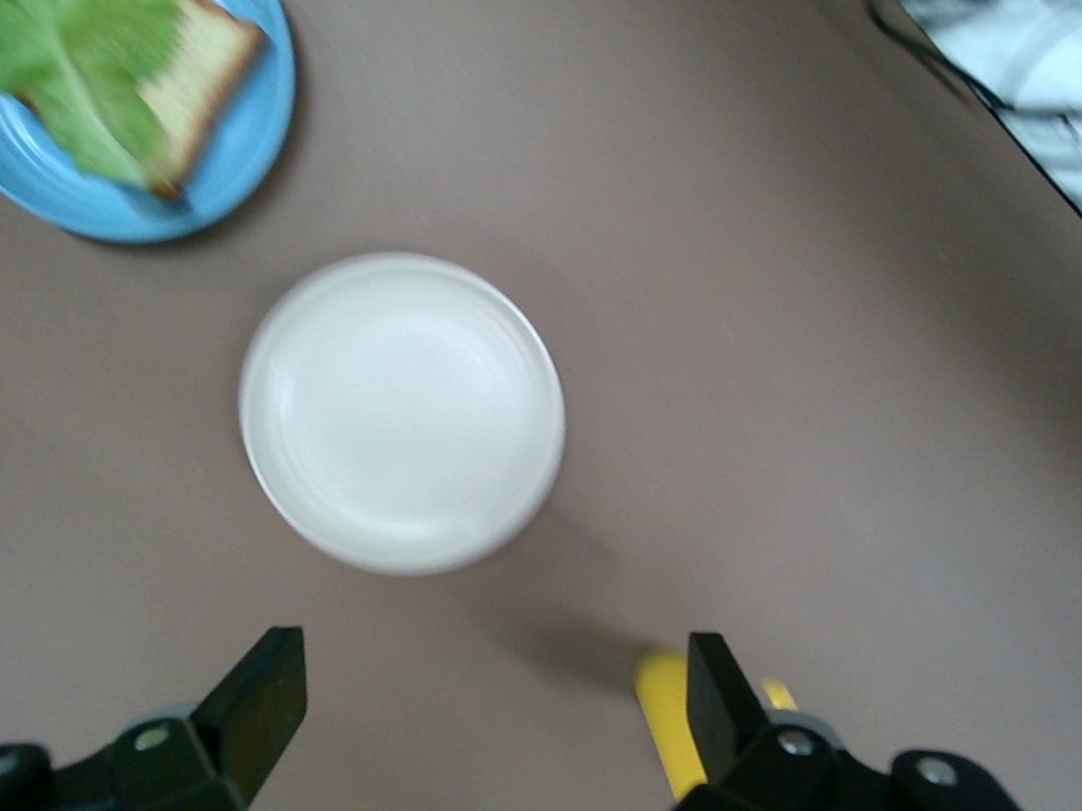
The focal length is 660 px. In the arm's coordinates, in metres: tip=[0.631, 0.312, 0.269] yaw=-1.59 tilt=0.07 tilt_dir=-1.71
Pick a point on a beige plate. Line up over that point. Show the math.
Beige plate: pixel (401, 411)
Going straight down, the gripper lands at: (497, 447)
Offset right in the image ~ -0.063 m
Offset up in the image ~ 0.026 m
Image right, in the arm's axes = (cos(yaw), sin(yaw)) = (cos(-1.59), sin(-1.59)) = (-0.019, -1.000)
Image up, in the arm's axes = (-sin(yaw), cos(yaw)) = (1.000, -0.019)
Move = offset right * image right + offset up * image up = -0.063 * (-0.019, -1.000) + 0.026 * (1.000, -0.019) = (0.027, 0.063) m
Goal = tip + move = (0.631, 0.312) + (0.027, 0.063) = (0.658, 0.375) m
Length of the move = sqrt(0.027**2 + 0.063**2) = 0.069 m
Already lined up (within 0.02 m)? 0.069 >= 0.02, so no
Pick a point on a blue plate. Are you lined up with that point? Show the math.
Blue plate: pixel (254, 142)
Going straight down, the gripper lands at: (497, 447)
Offset right in the image ~ -0.144 m
Offset up in the image ~ 0.192 m
Image right, in the arm's axes = (cos(yaw), sin(yaw)) = (cos(-1.59), sin(-1.59)) = (-0.019, -1.000)
Image up, in the arm's axes = (-sin(yaw), cos(yaw)) = (1.000, -0.019)
Move = offset right * image right + offset up * image up = -0.144 * (-0.019, -1.000) + 0.192 * (1.000, -0.019) = (0.195, 0.140) m
Goal = tip + move = (0.631, 0.312) + (0.195, 0.140) = (0.826, 0.452) m
Length of the move = sqrt(0.195**2 + 0.140**2) = 0.240 m
Lined up (within 0.02 m)? 0.240 >= 0.02, so no
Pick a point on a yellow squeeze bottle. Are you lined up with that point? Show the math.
Yellow squeeze bottle: pixel (663, 725)
Going straight down, the gripper lands at: (497, 447)
Offset right in the image ~ 0.107 m
Offset up in the image ~ -0.183 m
Image right, in the arm's axes = (cos(yaw), sin(yaw)) = (cos(-1.59), sin(-1.59)) = (-0.019, -1.000)
Image up, in the arm's axes = (-sin(yaw), cos(yaw)) = (1.000, -0.019)
Move = offset right * image right + offset up * image up = 0.107 * (-0.019, -1.000) + (-0.183) * (1.000, -0.019) = (-0.185, -0.104) m
Goal = tip + move = (0.631, 0.312) + (-0.185, -0.104) = (0.446, 0.208) m
Length of the move = sqrt((-0.185)**2 + (-0.104)**2) = 0.212 m
Lined up (within 0.02 m)? 0.212 >= 0.02, so no
